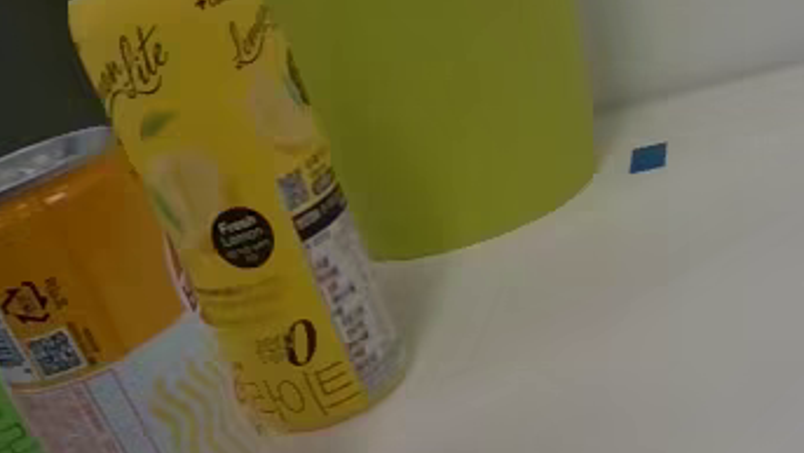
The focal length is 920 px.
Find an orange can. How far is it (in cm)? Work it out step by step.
Position in the image: (69, 275)
Edge pixels: (38, 435), (210, 334)
Apparent span = sqrt((210 - 38)**2 + (435 - 334)**2) = 199 px
Physical span ~ 4.8 cm
Distance from the camera = focal length * physical span / apparent span = 920 * 4.8 / 199 = 22.2 cm
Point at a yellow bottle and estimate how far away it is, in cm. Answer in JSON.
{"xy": [181, 45], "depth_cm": 27.5}
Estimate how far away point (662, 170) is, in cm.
46.9
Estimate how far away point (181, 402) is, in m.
0.229
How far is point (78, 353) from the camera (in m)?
0.213
